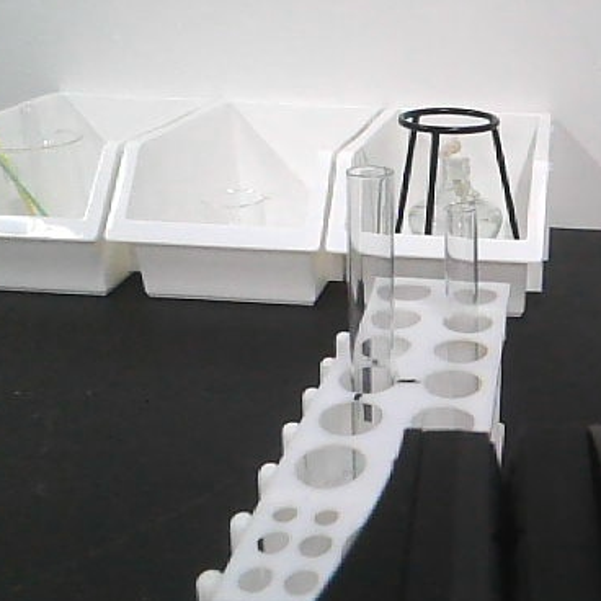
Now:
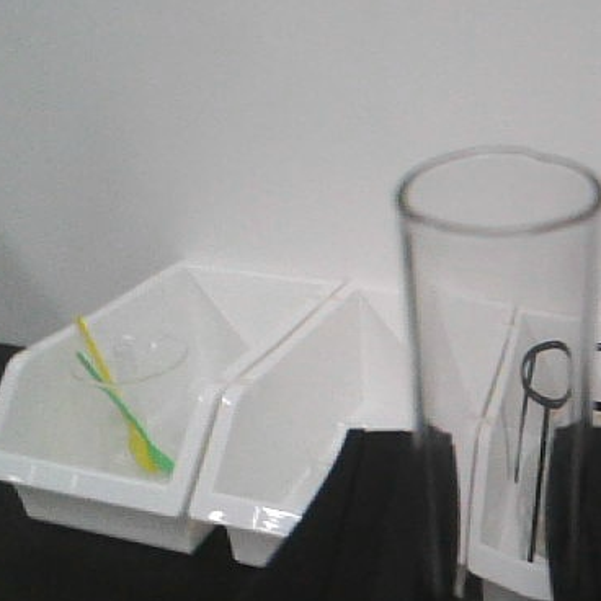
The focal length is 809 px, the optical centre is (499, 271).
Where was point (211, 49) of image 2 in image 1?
out of view
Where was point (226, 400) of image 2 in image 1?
[127, 151]
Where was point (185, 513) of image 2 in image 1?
[102, 237]
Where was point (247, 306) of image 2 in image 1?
[124, 127]
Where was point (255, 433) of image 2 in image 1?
[154, 185]
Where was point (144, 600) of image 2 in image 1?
[67, 318]
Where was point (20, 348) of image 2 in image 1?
out of view
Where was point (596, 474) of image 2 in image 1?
on the gripper
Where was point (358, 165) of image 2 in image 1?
out of view
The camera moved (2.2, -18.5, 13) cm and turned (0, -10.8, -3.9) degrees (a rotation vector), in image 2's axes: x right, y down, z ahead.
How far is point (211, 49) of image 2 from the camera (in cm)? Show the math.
In image 1: out of view, so can't triangulate
Estimated depth ≈ 63.2 cm
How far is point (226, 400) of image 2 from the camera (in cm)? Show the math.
In image 1: (127, 151)
Lens distortion: small
With the camera's turn undone = (127, 151) rotated by (0, 10.8, 3.9) degrees = (307, 140)
Shift in y = 140 − 400 = -260 px
Pixels from centre = 140 − 271 = -131 px
Depth = (focal length × move down − pixels from centre × move ahead) ÷ shift = (809 × (-18.5) − (-131) × 13) ÷ (-260) = (-14966.5 − (-1703)) ÷ (-260) = -13263.5 ÷ (-260) = 51.0 cm
